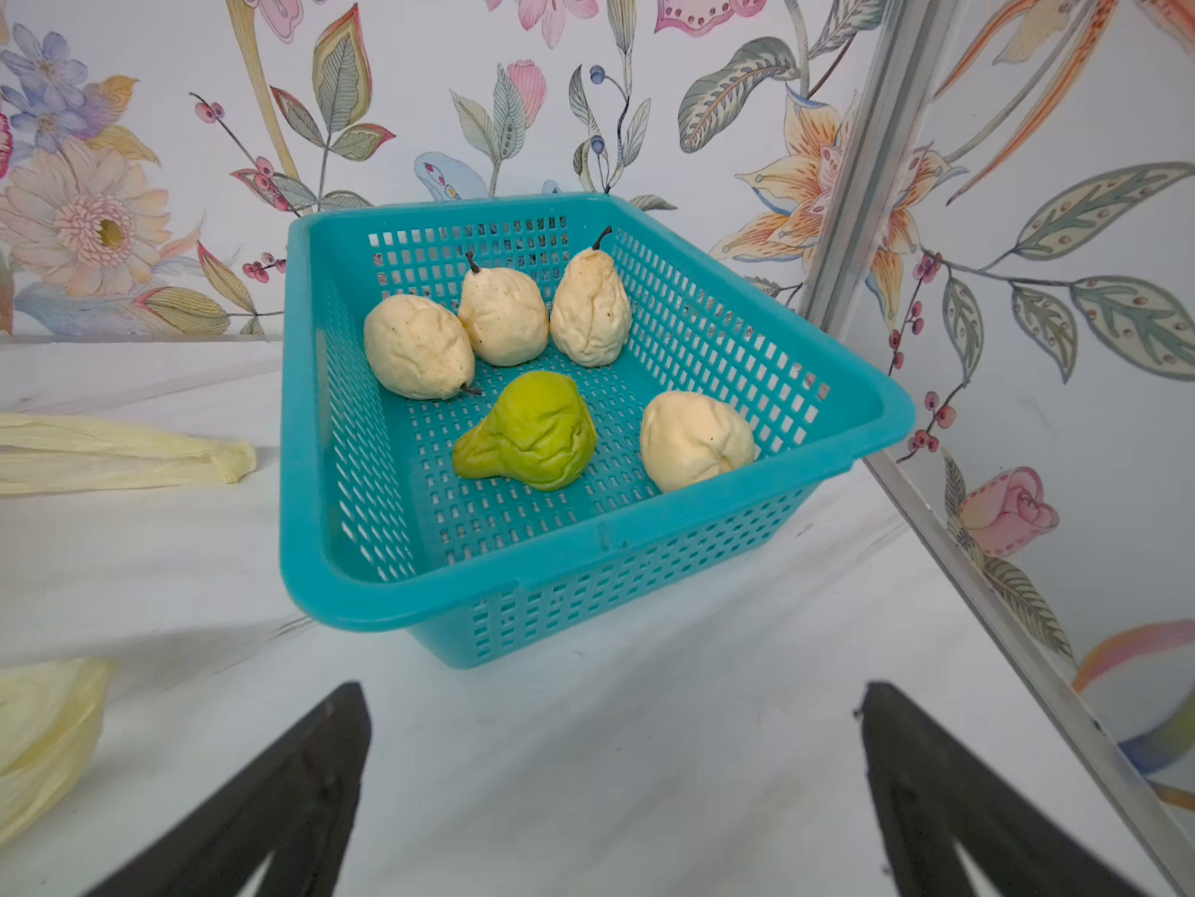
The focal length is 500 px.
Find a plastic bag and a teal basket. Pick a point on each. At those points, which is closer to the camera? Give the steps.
Plastic bag: pixel (49, 453), depth ≈ 31.1 cm
Teal basket: pixel (492, 568), depth ≈ 15.0 cm
Depths: 15.0 < 31.1
Answer: teal basket
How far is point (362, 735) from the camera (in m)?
0.095
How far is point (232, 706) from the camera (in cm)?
21.3
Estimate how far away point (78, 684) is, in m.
0.163
